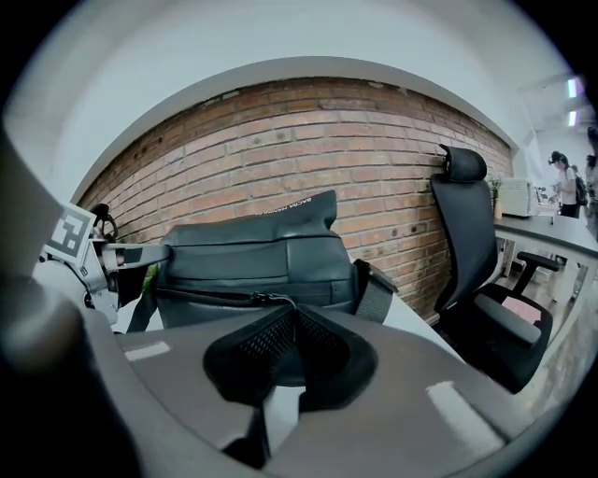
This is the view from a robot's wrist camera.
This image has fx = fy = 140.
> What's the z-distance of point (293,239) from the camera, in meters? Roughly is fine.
0.13 meters.
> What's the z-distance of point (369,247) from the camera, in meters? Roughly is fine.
0.51 meters.
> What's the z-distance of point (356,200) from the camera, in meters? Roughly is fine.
0.47 meters.
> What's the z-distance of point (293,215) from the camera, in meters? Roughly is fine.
0.15 meters.
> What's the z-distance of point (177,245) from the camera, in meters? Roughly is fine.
0.17 meters.
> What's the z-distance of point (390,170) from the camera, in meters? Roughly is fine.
0.45 meters.
